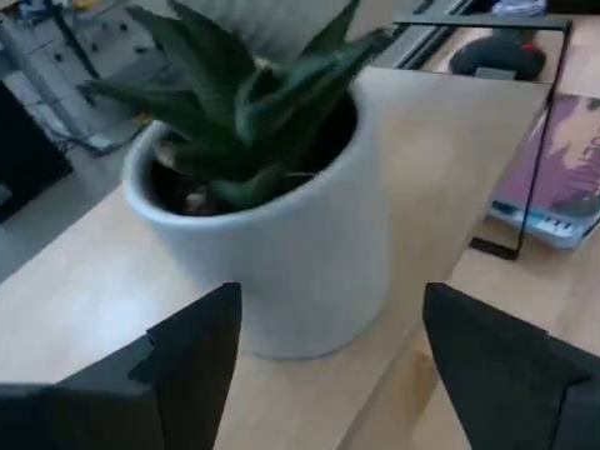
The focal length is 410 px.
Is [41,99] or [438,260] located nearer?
[438,260]

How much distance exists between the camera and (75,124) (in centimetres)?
233.8

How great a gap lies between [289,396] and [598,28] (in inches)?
24.02

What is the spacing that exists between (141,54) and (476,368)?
10.653 feet

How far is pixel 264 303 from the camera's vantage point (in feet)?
0.408

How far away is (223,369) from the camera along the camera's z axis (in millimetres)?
88

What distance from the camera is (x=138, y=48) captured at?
2.967 metres

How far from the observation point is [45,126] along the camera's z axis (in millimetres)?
2282

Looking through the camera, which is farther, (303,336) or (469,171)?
(469,171)

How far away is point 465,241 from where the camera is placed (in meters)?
0.165

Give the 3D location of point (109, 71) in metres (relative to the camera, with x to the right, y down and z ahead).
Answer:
(-1.324, -1.063, 2.789)

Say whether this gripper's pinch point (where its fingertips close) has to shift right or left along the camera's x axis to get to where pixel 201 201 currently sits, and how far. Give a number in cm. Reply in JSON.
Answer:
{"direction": "left", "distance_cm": 3.9}

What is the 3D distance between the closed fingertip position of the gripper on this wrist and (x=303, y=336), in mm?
33

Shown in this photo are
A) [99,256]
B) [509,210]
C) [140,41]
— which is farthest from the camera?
[140,41]

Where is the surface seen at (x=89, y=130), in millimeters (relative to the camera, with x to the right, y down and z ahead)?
(-1285, -575, 2447)

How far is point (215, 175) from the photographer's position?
0.114 metres

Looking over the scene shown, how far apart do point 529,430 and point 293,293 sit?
0.228ft

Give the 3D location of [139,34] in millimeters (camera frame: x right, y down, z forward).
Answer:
(-1273, -1510, 3187)

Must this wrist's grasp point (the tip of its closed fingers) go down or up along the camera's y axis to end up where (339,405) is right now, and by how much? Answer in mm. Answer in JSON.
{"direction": "down", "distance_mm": 39}

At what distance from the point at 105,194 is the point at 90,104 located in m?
1.076

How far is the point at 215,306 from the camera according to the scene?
0.288 ft

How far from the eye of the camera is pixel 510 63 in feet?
1.515

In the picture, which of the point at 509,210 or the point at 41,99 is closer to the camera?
the point at 509,210

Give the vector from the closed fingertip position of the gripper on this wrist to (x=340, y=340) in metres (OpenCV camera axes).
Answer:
(0.005, 0.020, 0.032)

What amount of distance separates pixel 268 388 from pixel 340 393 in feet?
0.085

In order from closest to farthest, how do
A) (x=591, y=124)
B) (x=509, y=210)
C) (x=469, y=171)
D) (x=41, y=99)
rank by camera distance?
(x=469, y=171) < (x=509, y=210) < (x=591, y=124) < (x=41, y=99)
